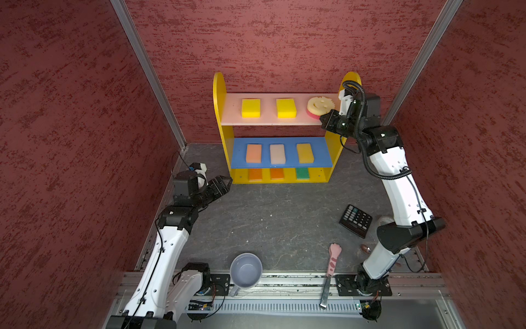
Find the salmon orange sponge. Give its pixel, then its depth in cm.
(254, 152), 97.2 cm
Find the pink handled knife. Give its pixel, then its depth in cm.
(335, 250), 81.5 cm
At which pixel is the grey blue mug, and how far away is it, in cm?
(246, 268), 78.7 cm
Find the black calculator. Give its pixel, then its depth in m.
(357, 221), 0.898 m
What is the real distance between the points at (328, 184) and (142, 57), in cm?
104.8
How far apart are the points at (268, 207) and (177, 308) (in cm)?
54.5
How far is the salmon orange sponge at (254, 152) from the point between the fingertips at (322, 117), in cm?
38.0
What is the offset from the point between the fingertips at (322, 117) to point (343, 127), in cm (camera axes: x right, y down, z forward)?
3.1, 6.1, -12.9
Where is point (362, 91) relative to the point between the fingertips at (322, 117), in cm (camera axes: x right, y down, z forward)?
3.5, -0.8, -24.0
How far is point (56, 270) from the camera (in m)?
0.525
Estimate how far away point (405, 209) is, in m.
0.446
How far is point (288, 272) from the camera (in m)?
0.798
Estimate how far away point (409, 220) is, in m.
0.436
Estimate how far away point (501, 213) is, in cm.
57.6
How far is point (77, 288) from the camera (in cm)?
58.1
